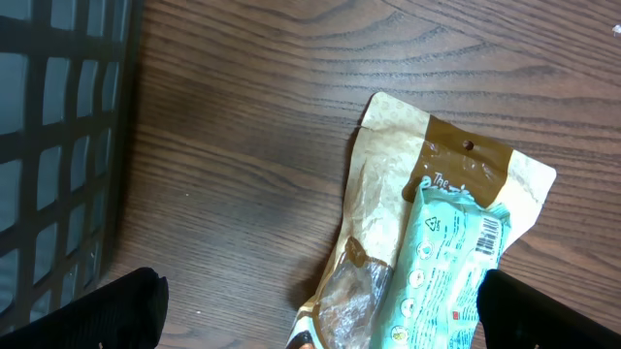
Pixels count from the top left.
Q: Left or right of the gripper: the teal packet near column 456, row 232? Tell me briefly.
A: Looks like right.
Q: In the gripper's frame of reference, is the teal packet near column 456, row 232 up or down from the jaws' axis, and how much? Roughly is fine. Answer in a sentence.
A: Move the gripper 5 centimeters down.
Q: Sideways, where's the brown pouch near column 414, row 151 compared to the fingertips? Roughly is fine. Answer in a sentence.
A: It comes to 7 centimeters to the right.
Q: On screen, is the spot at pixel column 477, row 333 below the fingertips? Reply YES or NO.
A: YES.
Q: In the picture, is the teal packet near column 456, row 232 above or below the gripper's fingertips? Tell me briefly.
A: In the picture, the teal packet near column 456, row 232 is above the gripper's fingertips.
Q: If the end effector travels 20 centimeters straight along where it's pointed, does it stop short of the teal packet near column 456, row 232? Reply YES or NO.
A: NO
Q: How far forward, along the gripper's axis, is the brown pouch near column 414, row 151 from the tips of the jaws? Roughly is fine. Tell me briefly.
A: The brown pouch near column 414, row 151: 13 centimeters.
